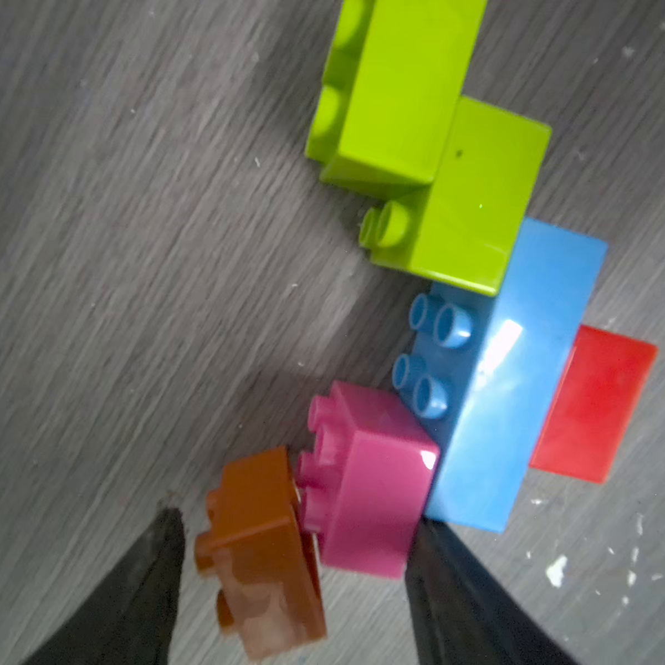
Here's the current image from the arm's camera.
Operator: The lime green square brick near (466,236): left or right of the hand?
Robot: The answer is right.
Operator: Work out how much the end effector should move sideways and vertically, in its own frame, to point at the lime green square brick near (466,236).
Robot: Go 3.4 cm right and 7.0 cm up.
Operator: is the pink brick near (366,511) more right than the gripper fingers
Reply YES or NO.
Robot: YES
